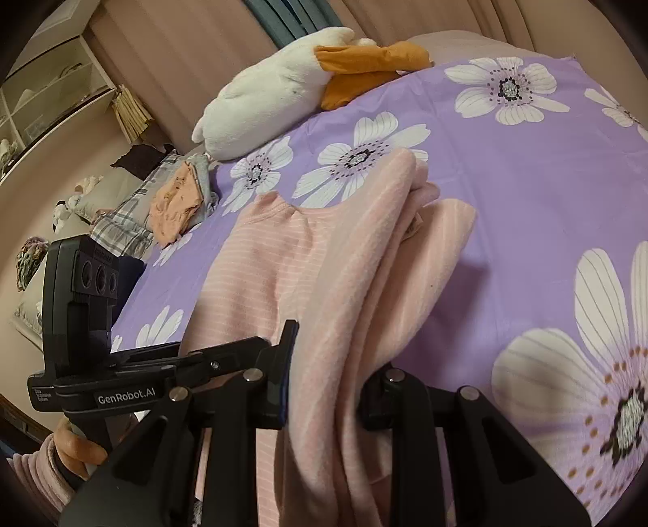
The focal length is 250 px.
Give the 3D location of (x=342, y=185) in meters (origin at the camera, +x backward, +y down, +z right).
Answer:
(-0.339, -0.112, 0.024)

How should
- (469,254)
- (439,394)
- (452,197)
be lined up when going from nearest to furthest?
(439,394) < (469,254) < (452,197)

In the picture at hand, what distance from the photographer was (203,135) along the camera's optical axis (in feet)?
1.834

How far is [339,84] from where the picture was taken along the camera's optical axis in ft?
1.362

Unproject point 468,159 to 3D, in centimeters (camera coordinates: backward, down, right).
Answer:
(-23.9, -12.5, 16.8)

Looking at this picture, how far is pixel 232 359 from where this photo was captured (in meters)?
0.129

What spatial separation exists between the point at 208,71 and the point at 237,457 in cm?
162.2

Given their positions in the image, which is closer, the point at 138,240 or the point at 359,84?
the point at 359,84

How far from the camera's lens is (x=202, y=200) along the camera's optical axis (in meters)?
0.607

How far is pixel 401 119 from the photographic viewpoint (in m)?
0.382

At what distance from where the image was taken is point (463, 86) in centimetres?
30.1

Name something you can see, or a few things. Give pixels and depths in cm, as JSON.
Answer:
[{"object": "bedspread", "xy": [527, 203], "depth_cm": 16.3}]

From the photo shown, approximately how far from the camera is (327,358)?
0.243 ft

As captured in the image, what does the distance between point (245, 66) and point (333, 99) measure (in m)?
0.995

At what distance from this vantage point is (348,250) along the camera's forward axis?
0.083 meters

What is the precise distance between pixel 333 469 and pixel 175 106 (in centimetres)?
183.3

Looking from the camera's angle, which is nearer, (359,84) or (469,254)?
(469,254)
